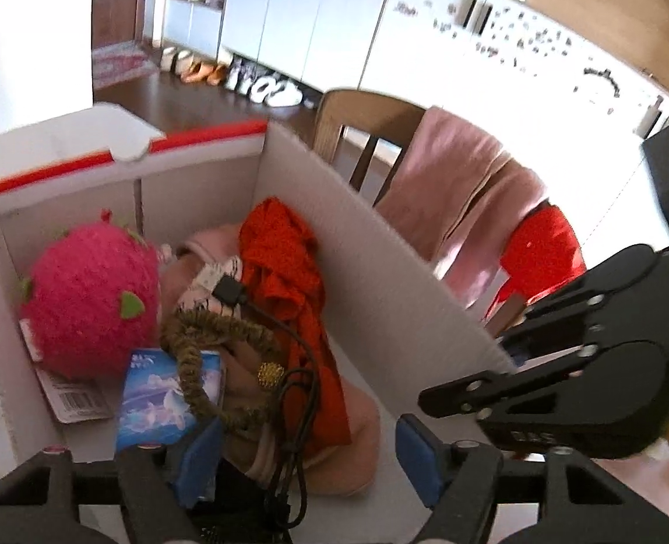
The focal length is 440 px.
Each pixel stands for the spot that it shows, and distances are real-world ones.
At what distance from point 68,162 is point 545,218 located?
518mm

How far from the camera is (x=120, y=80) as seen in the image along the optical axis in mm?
2108

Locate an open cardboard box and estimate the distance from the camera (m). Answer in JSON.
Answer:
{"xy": [372, 274], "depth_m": 0.263}

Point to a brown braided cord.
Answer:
[210, 332]

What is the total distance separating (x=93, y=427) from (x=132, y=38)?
10.153 feet

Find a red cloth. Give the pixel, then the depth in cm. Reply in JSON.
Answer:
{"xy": [285, 274], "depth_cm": 23.9}

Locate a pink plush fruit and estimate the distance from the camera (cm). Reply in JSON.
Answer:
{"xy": [89, 302], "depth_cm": 19.4}

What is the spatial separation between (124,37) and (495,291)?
2.94 m

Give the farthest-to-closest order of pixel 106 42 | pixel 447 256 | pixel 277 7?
pixel 106 42 → pixel 277 7 → pixel 447 256

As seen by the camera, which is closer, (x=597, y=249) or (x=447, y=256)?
(x=447, y=256)

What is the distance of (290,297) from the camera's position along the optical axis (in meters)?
0.23

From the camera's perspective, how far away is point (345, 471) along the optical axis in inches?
8.79

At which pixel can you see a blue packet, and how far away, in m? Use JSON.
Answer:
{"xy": [155, 398], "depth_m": 0.191}

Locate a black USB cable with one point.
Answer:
(296,398)

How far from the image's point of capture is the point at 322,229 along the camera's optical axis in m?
0.29

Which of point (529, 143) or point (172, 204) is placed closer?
point (172, 204)

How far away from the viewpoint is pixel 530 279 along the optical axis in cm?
50.7

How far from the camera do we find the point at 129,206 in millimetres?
272

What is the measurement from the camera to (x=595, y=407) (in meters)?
0.12

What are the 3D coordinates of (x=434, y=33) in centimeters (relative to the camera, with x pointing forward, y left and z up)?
(156.0, -41.6, 98.6)

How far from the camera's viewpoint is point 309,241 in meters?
0.28

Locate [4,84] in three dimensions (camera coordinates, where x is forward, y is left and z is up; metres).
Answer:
(0.813, 0.844, 0.526)

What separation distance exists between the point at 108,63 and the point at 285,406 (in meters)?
2.80
